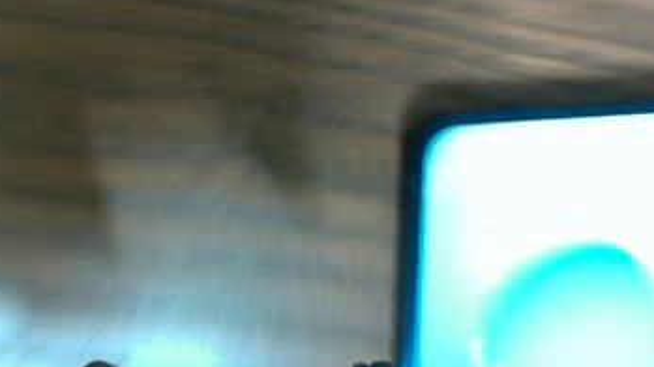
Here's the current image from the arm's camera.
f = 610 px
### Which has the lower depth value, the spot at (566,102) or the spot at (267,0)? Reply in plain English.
The spot at (267,0), it seems.

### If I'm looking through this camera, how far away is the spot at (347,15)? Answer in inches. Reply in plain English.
Looks like 4.6 inches.

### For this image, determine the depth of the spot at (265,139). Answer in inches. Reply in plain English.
It's 4.6 inches away.

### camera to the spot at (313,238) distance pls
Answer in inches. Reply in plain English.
Around 4.9 inches.

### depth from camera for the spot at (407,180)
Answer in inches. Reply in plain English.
5.1 inches or so.

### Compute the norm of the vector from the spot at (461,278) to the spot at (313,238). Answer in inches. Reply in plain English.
The distance is about 1.3 inches.

